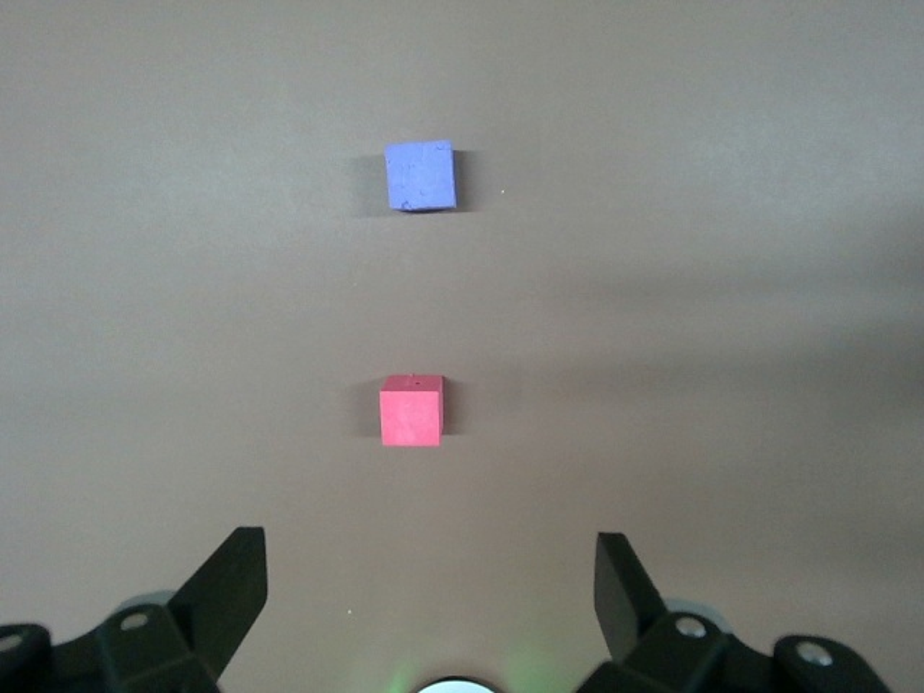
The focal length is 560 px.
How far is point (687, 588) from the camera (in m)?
0.68
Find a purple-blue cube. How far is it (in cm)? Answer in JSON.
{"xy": [420, 176], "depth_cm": 51.8}
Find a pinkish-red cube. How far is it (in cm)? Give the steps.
Position in the image: (412, 412)
Edges: (412, 374), (412, 446)
Size in the image = 446 - 374 = 72 px
Real size ≈ 7.8 cm
Depth = focal length × real size / size in the image = 560 × 7.8 / 72 = 60.7 cm
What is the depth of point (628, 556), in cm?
13.6
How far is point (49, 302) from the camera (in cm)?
60.9
